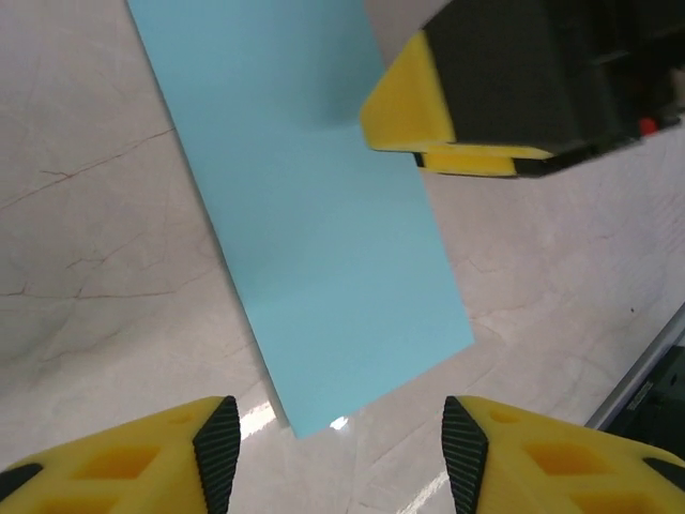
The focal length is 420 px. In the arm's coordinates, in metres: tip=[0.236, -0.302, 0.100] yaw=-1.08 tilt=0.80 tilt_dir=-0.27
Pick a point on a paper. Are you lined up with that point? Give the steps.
Paper: at (322, 218)
Spot straight below the gripper: (215, 368)
Offset right in the picture ≈ 0.047 m
Offset up in the picture ≈ 0.061 m
Picture right, in the arm's axes = (cos(yaw), sin(yaw)) = (cos(-1.08), sin(-1.08)) = (0.471, -0.882)
Picture up, in the arm's axes = (-sin(yaw), cos(yaw)) = (0.882, 0.471)
Move = offset right * picture right + offset up * picture up = 0.047 * (0.471, -0.882) + 0.061 * (0.882, 0.471) = (0.076, -0.013) m
New position = tip + move = (0.236, -0.302) + (0.076, -0.013) = (0.312, -0.315) m
Distance to move = sqrt(0.076^2 + (-0.013)^2) = 0.077 m
Lined up (within 0.02 m)? 0.077 >= 0.02, so no
